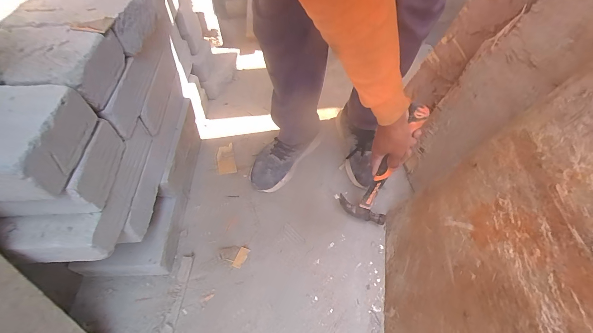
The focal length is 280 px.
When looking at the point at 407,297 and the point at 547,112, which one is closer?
the point at 547,112

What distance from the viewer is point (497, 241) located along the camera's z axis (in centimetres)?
41.3

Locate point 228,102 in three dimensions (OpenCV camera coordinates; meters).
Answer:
(-0.242, -0.230, 0.995)

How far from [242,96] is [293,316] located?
30.07 inches

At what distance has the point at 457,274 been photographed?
1.509 ft

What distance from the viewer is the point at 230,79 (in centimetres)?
103.3

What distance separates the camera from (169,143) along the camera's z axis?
26.41 inches

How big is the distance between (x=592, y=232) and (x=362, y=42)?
35.0 cm

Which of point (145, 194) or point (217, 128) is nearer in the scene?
point (145, 194)

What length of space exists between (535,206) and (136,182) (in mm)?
660

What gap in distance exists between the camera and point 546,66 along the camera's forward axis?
1.587 ft

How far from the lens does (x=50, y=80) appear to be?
1.340 feet

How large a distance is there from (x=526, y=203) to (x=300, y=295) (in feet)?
1.529

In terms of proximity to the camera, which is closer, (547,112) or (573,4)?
(547,112)

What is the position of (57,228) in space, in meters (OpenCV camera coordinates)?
(-0.366, 0.096, 0.426)

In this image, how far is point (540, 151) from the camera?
395mm

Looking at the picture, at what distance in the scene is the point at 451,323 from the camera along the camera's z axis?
1.434 feet

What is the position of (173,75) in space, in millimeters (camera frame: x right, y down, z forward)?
(-322, -240, 729)

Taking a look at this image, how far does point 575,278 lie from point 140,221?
2.172 ft

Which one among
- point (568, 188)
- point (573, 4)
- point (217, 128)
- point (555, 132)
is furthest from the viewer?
point (217, 128)

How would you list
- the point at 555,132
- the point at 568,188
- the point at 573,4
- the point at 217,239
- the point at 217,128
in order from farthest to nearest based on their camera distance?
the point at 217,128 → the point at 217,239 → the point at 573,4 → the point at 555,132 → the point at 568,188

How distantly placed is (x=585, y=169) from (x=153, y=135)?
719mm

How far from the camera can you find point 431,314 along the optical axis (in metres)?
0.479
